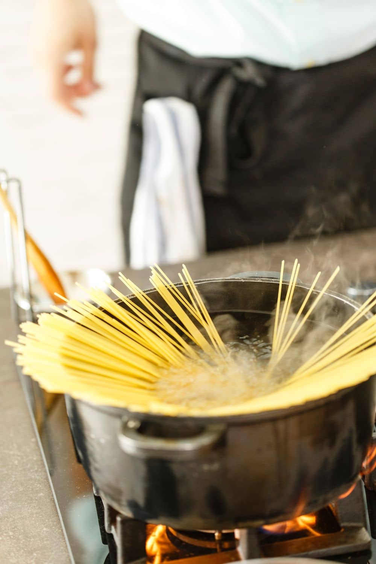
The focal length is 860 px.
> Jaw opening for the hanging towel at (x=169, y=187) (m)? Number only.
0.104
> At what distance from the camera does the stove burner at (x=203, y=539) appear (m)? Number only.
0.638
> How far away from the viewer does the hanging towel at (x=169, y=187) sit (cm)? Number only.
142.4
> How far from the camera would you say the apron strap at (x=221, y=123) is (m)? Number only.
1.367
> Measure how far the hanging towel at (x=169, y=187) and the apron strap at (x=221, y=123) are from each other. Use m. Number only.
0.140
